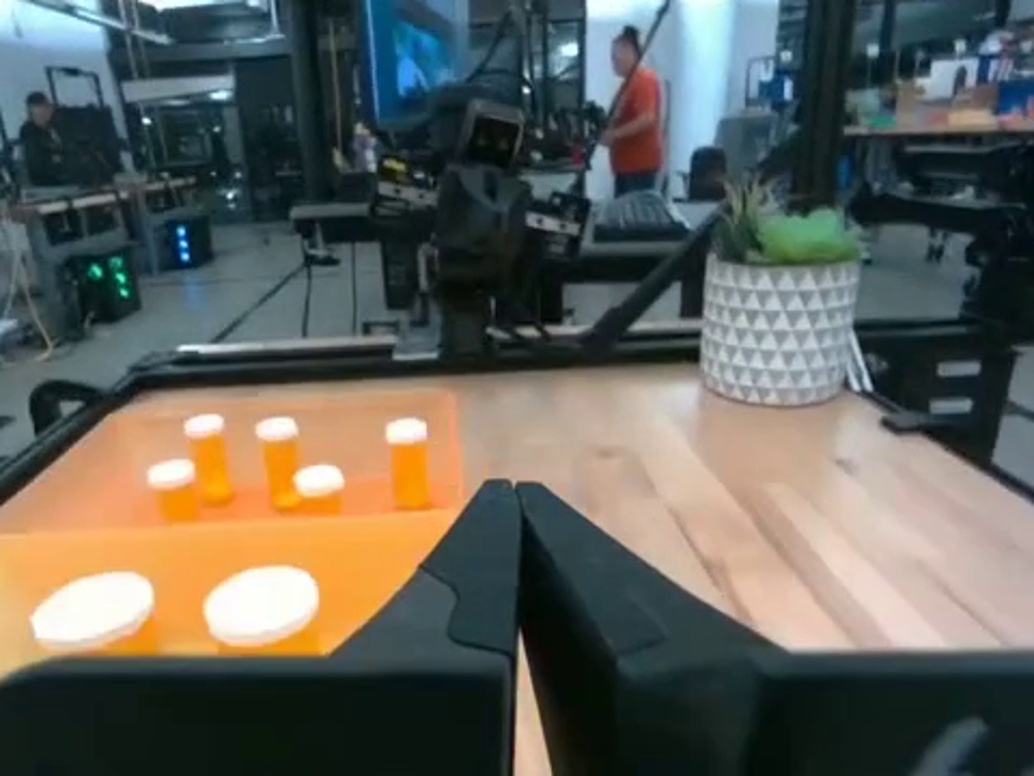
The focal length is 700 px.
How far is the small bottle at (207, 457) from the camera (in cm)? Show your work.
Real size ≈ 6.5 cm
Endpoints: (203, 414), (212, 502)
Size in the image = √((212 − 203)² + (502 − 414)²) = 88 px
Distance from the camera = focal length × real size / size in the image = 700 × 6.5 / 88 = 51.7 cm
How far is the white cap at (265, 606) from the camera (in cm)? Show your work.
Real size ≈ 4.5 cm
Endpoints: (205, 606), (317, 606)
Size in the image = 317 − 205 = 112 px
Distance from the camera = focal length × real size / size in the image = 700 × 4.5 / 112 = 28.1 cm
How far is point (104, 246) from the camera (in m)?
4.441
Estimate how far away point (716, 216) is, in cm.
66.3
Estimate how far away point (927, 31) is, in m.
4.731
